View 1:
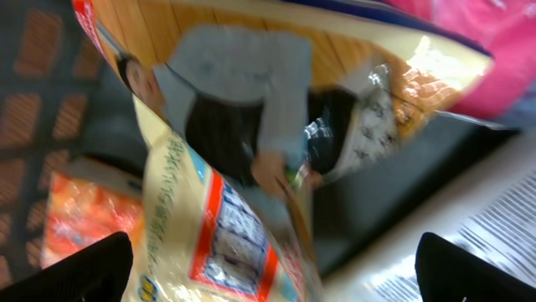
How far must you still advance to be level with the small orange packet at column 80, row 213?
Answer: 0.044 meters
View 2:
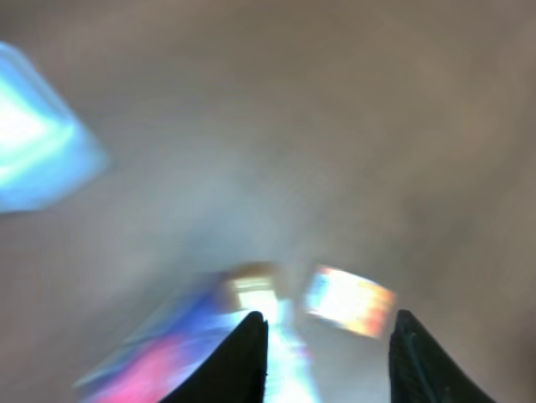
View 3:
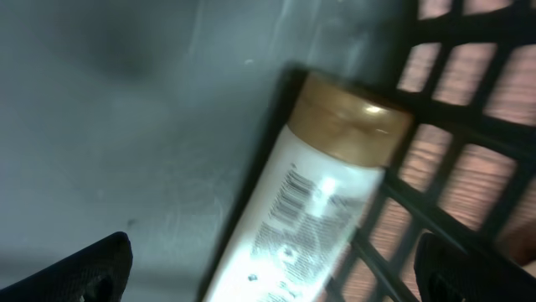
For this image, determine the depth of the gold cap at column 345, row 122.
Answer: 0.118 meters
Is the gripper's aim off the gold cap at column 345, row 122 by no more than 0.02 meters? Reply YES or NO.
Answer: NO
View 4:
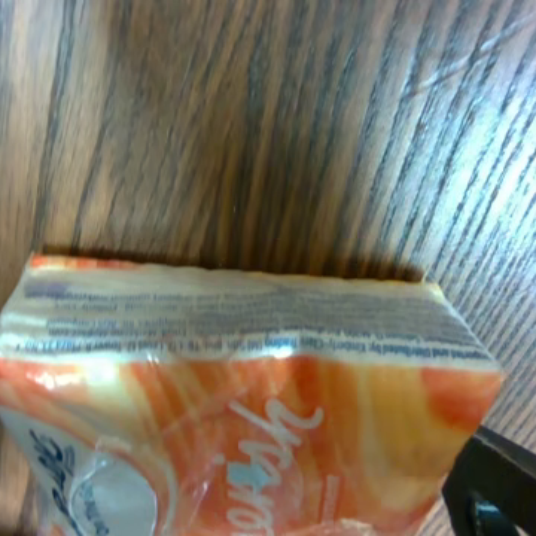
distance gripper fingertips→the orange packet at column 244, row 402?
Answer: 0.034 meters
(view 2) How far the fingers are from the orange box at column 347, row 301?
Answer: 0.321 meters
